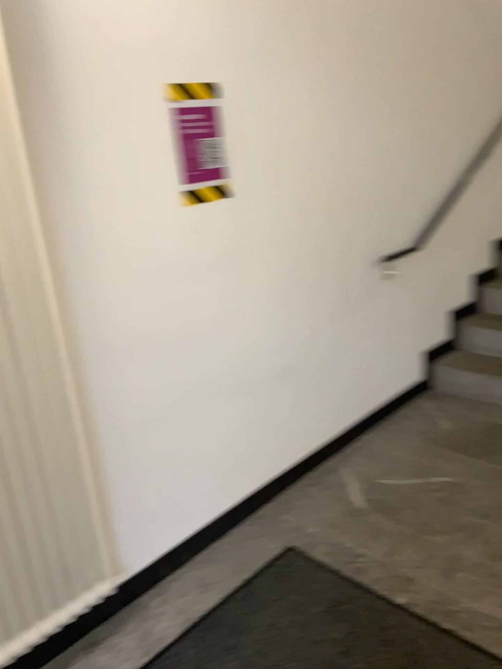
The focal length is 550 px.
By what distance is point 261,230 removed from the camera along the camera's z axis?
2.07m

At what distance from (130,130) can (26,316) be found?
0.63 meters

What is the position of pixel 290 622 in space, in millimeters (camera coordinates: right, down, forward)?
(126, 918, 1720)

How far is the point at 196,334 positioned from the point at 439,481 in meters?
1.26

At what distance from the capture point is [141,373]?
1794 mm

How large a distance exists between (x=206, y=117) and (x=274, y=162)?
35cm

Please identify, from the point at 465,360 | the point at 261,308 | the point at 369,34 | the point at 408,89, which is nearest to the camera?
the point at 261,308

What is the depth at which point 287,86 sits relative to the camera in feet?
6.74

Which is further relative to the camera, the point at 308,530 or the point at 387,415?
the point at 387,415

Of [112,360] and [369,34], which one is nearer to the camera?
[112,360]

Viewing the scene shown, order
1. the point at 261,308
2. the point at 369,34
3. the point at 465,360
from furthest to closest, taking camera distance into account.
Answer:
the point at 465,360
the point at 369,34
the point at 261,308

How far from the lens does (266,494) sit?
2.33m

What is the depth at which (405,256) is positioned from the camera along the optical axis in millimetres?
2814

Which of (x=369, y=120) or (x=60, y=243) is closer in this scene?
(x=60, y=243)

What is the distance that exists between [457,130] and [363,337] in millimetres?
1318

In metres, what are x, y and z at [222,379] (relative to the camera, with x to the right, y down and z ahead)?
(-0.10, 0.19, 2.05)

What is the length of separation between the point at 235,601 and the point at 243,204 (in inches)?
53.4

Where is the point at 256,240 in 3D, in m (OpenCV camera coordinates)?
(0.02, -0.32, 2.06)

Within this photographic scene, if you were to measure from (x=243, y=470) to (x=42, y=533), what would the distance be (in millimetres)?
863

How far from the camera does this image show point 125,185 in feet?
5.40

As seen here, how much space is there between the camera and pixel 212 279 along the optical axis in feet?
6.38

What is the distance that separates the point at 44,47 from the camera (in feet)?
4.64

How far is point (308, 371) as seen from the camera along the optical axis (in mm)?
2400
